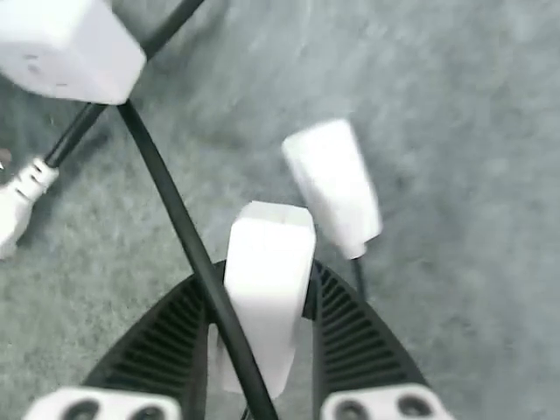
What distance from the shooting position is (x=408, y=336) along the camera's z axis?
0.638 ft

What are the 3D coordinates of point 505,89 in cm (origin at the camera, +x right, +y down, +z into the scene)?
(10.4, -5.8, 18.9)

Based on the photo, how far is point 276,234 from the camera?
106 millimetres

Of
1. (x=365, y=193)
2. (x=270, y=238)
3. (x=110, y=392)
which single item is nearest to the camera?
(x=110, y=392)

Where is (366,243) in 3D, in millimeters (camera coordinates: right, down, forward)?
(37, 16, 185)

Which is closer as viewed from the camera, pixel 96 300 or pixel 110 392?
pixel 110 392

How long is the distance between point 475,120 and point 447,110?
15 millimetres

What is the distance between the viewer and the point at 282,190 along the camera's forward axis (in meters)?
0.17

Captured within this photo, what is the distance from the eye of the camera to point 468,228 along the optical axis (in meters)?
0.19

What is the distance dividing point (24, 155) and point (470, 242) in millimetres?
201

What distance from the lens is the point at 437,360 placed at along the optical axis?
0.20 meters

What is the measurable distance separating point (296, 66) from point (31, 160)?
4.45 inches

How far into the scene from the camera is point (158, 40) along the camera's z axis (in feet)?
0.49

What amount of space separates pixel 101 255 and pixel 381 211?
124mm

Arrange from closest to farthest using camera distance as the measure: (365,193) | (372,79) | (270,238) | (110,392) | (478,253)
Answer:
(110,392)
(270,238)
(365,193)
(372,79)
(478,253)

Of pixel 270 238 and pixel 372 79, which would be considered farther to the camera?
pixel 372 79

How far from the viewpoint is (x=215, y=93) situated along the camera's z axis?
6.47 inches

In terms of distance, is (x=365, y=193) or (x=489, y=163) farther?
(x=489, y=163)

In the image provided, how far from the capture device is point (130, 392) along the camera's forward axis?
7.6cm

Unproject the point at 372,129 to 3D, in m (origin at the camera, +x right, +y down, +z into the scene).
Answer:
(0.038, -0.037, 0.179)

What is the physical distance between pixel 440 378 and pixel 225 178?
0.15 m

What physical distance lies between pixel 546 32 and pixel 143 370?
223 millimetres

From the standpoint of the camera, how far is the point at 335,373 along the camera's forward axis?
0.277 feet
